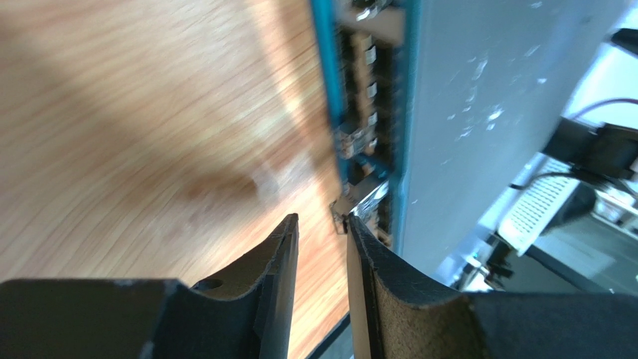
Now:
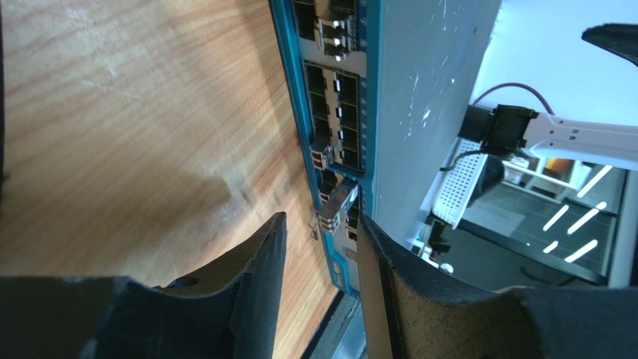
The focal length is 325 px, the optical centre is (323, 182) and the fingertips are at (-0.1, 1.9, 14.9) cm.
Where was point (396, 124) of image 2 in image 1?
[443, 117]
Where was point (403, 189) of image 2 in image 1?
[452, 199]
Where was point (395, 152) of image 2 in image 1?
[440, 152]
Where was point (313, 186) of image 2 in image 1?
[341, 175]
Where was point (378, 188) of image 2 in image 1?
[411, 191]
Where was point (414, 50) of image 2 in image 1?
[483, 23]
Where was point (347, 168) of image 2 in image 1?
[377, 161]
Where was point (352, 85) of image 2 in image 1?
[388, 56]
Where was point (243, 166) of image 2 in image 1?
[251, 137]
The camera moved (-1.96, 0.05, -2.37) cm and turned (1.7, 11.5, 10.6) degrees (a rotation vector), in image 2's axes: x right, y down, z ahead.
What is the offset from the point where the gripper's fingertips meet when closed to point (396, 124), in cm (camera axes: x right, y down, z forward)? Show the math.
Match in image 1: (443, 117)
Lens distortion: small
Corrected for the turn = (443, 117) rotated by (-1.7, -11.5, -10.6) degrees = (361, 116)
Shift in x = 361 − 396 = -35 px
Pixels from centre = 361 − 323 = 38 px
Depth = (focal length × move right − pixels from centre × move ahead) / shift = (325 × (-1.96) − 38 × (-2.37)) / (-35) = (-637 − (-90.06)) / (-35) = -546.94 / (-35) = 15.6 cm
Right of the camera = (x − centre x) × depth / focal length = (396 − 323) × 15.6 / 325 = 3.5 cm
Down from the camera = (y − centre y) × depth / focal length = (124 − 182) × 15.6 / 325 = -2.8 cm
Offset = (right, down, depth) − fingertips = (3.5, -2.8, 15.6) − (-0.1, 1.9, 14.9) = (3.6, -4.7, 0.7) cm
If I closed now, would that point be between the fingertips? no
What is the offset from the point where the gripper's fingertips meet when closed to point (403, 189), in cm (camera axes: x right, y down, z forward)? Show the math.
Match in image 1: (452, 199)
Lens distortion: small
Corrected for the turn = (452, 199) rotated by (-1.7, -11.5, -10.6) degrees = (383, 191)
Shift in x = 383 − 403 = -20 px
Pixels from centre = 383 − 323 = 60 px
Depth = (focal length × move right − pixels from centre × move ahead) / shift = (325 × (-1.96) − 60 × (-2.37)) / (-20) = (-637 − (-142.2)) / (-20) = -494.8 / (-20) = 24.7 cm
Right of the camera = (x − centre x) × depth / focal length = (403 − 323) × 24.7 / 325 = 6.1 cm
Down from the camera = (y − centre y) × depth / focal length = (189 − 182) × 24.7 / 325 = 0.5 cm
Offset = (right, down, depth) − fingertips = (6.1, 0.5, 24.7) − (-0.1, 1.9, 14.9) = (6.2, -1.4, 9.8) cm
If I closed now, would that point be between the fingertips? no
